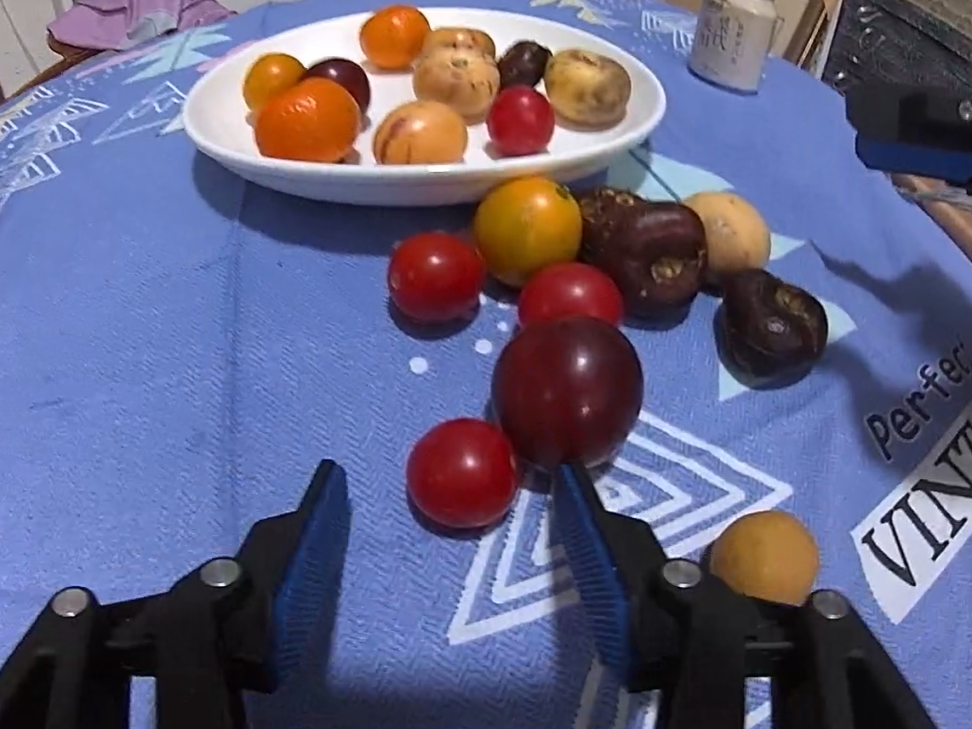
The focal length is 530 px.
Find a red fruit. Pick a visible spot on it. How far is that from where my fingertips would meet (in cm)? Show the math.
Where the fingertips would meet: at (448, 481), depth ≈ 13.1 cm
Red fruit: at (568, 377), depth ≈ 12.1 cm
Ahead = object depth − fingertip depth = 12.1 − 13.1 = -1.0 cm
Right of the fingertips ≈ 2.8 cm
Down from the fingertips ≈ -2.7 cm
Total distance = √(ahead² + right² + down²) = √((-1.0)² + 2.8² + (-2.7)²) = 4.0 cm
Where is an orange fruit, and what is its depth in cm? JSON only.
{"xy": [312, 119], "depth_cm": 19.3}
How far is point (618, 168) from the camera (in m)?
0.24
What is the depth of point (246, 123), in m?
0.26
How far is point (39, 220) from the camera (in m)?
0.23
